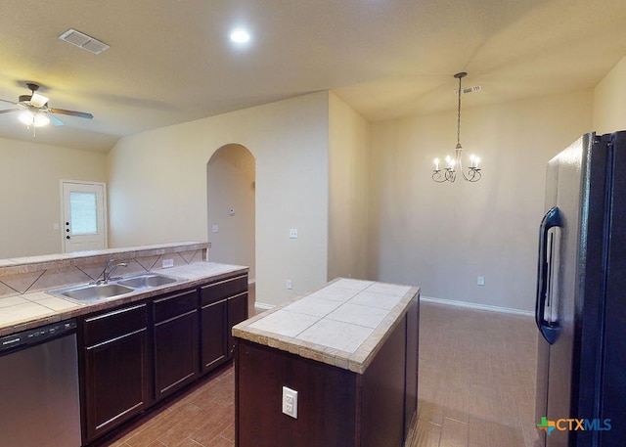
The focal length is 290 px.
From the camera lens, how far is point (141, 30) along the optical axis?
248cm

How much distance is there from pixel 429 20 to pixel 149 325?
123 inches

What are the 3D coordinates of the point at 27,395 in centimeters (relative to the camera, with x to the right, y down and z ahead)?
(-150, 90, 155)

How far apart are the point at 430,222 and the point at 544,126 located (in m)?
1.93

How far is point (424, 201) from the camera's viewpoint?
15.6 ft

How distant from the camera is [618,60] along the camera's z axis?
2977 millimetres

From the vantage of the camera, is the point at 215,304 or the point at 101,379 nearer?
the point at 101,379

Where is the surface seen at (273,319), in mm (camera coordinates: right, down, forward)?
(-198, 479, 1473)

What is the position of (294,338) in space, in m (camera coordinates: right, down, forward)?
(-0.08, 0.49, 1.25)

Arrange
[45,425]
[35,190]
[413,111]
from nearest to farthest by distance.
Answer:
[45,425], [413,111], [35,190]

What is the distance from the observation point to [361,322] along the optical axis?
1.45 metres

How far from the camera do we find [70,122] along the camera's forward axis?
518 centimetres

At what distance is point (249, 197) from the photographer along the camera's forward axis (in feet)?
20.0

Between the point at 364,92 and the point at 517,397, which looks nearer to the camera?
the point at 517,397

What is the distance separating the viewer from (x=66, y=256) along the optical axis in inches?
86.9

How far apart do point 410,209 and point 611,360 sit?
4.01 metres

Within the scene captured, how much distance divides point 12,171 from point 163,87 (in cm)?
405

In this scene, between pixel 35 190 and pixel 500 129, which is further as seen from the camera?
pixel 35 190

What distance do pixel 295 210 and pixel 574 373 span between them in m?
3.29

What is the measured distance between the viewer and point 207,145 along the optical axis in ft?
16.0

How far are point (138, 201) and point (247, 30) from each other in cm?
468

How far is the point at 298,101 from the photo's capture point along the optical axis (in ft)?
12.9

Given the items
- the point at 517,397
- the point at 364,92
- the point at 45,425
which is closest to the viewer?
the point at 45,425
